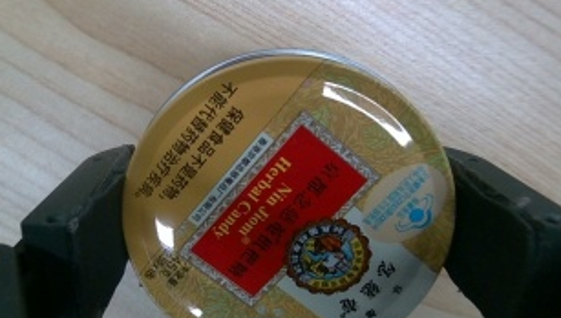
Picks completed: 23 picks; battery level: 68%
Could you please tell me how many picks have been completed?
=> 23 picks
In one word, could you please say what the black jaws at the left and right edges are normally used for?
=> Gripping
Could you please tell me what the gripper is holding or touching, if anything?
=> The gripper appears to be holding a round, gold-coloured tin between its two black fingers.
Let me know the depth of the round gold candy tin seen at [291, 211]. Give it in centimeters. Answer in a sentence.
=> That's 8.0 cm.
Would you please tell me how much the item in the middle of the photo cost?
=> I'm sorry, but I can't tell its price from the photo.
